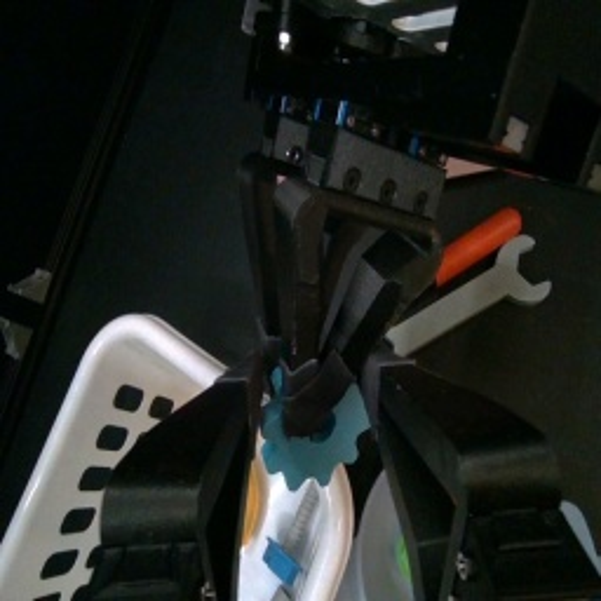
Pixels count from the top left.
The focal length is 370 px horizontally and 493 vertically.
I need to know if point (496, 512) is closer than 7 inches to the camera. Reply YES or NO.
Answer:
YES
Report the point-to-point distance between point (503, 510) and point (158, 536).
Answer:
~3 inches
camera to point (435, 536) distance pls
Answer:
~4 inches
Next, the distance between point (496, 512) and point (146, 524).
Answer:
~3 inches
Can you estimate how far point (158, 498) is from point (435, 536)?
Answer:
~3 inches
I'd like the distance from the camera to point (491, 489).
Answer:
~3 inches
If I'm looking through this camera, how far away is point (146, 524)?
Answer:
~3 inches
